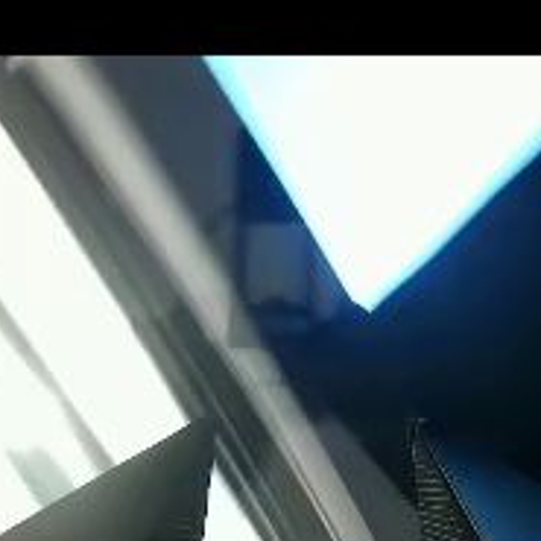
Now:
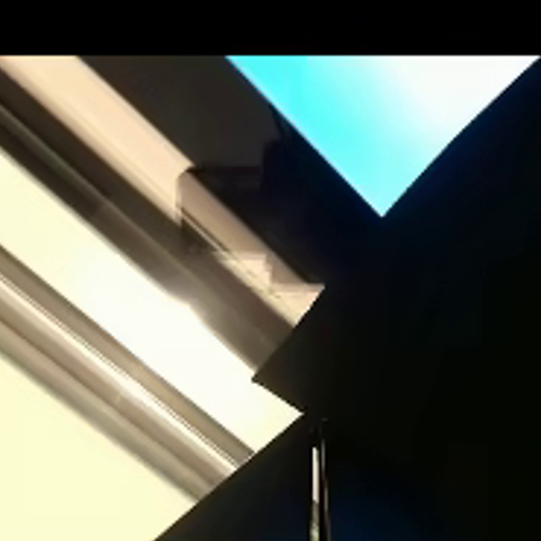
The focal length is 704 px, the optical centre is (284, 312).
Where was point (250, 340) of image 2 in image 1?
[25, 123]
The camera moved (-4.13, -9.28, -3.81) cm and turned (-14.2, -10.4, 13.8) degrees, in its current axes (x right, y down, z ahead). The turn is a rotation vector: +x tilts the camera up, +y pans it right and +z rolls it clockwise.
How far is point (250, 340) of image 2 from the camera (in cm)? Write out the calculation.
Same point in image 1: (25, 123)
Lens distortion: small
Corrected for the turn = (25, 123) rotated by (14.2, 10.4, -13.8) degrees = (86, -6)
Disparity in y = -6 - 340 = -346 px
Pixels from centre = -6 - 312 = -318 px
Depth = (focal length × move down - pixels from centre × move ahead) / disparity = (704 × (-9.28) - (-318) × (-3.81)) / (-346) = (-6533.12 - 1211.58) / (-346) = -7744.7 / (-346) = 22.4 cm
